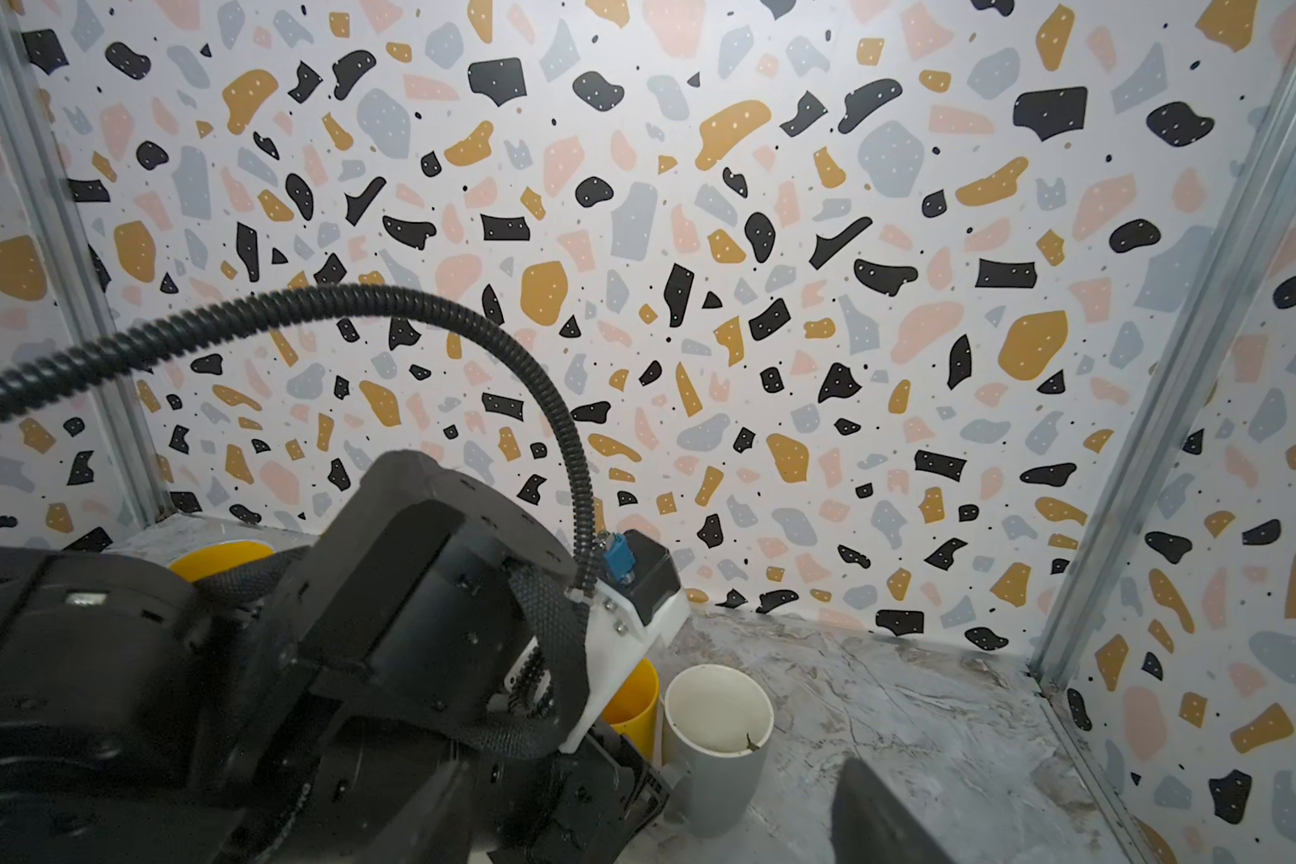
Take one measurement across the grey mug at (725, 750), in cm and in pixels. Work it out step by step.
Physical span ≈ 7.2 cm
Opposite edges: (666, 752), (769, 749)
Span in the image = √((769 - 666)² + (752 - 749)²) = 103 px
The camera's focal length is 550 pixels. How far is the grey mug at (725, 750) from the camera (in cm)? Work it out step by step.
Distance from the camera = focal length · physical span / span in the image = 550 · 7.2 / 103 = 38.4 cm
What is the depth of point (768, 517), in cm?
65.4
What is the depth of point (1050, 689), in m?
0.634
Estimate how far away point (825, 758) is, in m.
0.494
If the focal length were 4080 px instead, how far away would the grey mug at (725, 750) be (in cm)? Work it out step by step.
Distance from the camera = focal length · physical span / span in the image = 4080 · 7.2 / 103 = 285.2 cm
